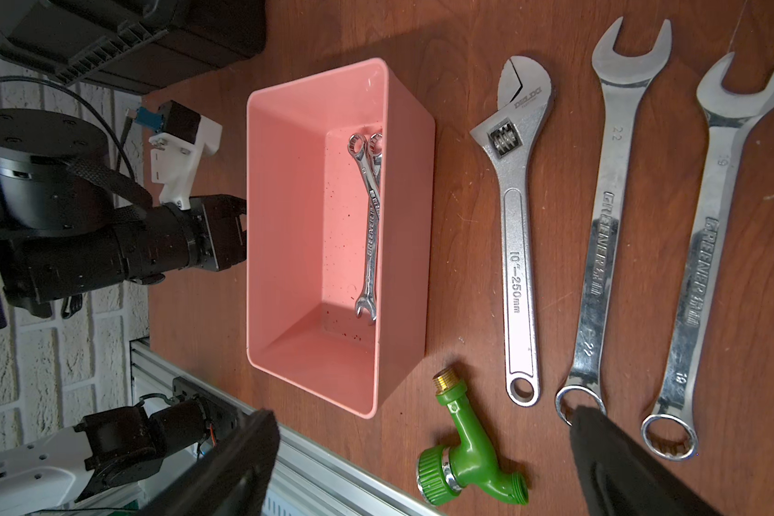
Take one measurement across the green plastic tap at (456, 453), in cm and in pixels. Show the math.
Physical size ≈ 6.8 cm
Edge pixels: (417, 479), (487, 435)
Size in pixels = √((487 - 417)² + (479 - 435)²) = 83 px
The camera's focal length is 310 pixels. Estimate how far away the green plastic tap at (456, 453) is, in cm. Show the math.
Distance = focal length · physical size / size in pixels = 310 · 6.8 / 83 = 25.4 cm
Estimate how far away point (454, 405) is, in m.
0.252
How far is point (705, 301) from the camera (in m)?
0.181
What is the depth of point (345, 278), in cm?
33.2
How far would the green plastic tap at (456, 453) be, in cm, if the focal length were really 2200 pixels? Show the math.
Distance = focal length · physical size / size in pixels = 2200 · 6.8 / 83 = 180.2 cm
